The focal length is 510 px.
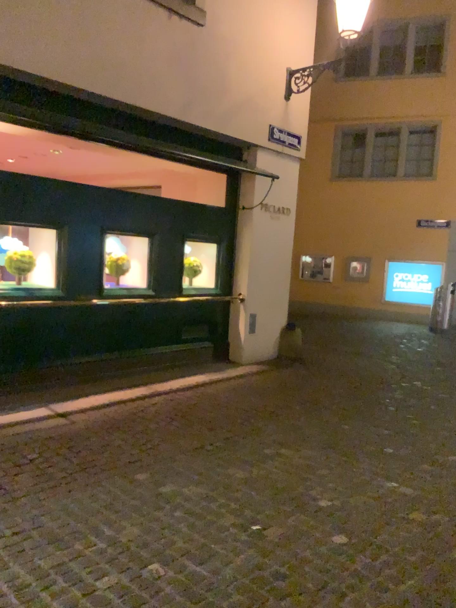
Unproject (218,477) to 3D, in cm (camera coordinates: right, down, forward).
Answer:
(-6, 125, 355)

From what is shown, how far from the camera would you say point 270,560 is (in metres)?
2.58

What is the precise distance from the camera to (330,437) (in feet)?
14.6

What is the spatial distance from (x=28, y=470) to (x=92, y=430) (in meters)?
0.84

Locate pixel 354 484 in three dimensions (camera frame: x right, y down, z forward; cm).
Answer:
(87, 129, 352)

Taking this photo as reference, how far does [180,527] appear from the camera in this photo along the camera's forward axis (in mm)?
2865

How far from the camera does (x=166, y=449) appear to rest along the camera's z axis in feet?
13.2

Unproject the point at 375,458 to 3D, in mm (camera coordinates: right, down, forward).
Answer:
(1162, 1263, 3998)

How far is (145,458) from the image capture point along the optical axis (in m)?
3.82

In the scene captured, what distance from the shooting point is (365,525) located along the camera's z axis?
298 cm

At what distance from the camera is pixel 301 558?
2.62 metres

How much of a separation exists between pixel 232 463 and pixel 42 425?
1688 mm

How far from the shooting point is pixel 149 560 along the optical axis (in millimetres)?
2537

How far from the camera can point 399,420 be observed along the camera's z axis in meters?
4.93
